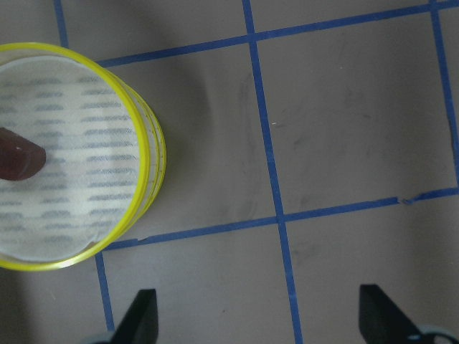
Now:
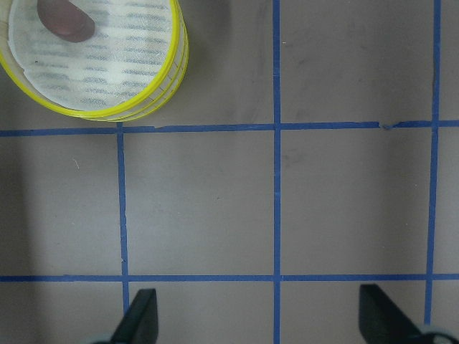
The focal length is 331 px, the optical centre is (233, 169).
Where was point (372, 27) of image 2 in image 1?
[372, 92]
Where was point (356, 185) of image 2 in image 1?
[383, 273]
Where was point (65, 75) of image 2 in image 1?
[19, 214]
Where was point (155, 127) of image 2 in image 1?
[139, 240]
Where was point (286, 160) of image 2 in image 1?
[297, 256]
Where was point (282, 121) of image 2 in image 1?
[285, 212]
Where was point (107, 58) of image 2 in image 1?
[67, 186]
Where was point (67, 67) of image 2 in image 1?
[20, 203]
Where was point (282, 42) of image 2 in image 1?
[271, 123]
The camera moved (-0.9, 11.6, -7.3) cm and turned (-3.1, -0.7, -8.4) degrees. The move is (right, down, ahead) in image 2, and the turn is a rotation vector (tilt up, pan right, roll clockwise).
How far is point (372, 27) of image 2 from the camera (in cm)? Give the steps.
Match in image 1: (372, 92)
Lens distortion: small
Without the rotation = (372, 92) rotated by (3.1, 0.7, 8.4) degrees = (390, 94)
Disparity in y = 94 − 27 = 67 px
Pixels from centre = 94 − 169 = -75 px
Depth = (focal length × move down − pixels from centre × move ahead) ÷ disparity = (331 × 11.6 − (-75) × (-7.3)) ÷ 67 = (3839.6 − 547.5) ÷ 67 = 3292.1 ÷ 67 = 49.1 cm
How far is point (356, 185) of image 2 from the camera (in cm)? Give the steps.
Match in image 1: (383, 273)
Lens distortion: small
Without the rotation = (383, 273) rotated by (3.1, 0.7, 8.4) degrees = (370, 275)
Disparity in y = 275 − 185 = 90 px
Pixels from centre = 275 − 169 = 106 px
Depth = (focal length × move down − pixels from centre × move ahead) ÷ disparity = (331 × 11.6 − 106 × (-7.3)) ÷ 90 = (3839.6 − (-773.8)) ÷ 90 = 4613.4 ÷ 90 = 51.3 cm
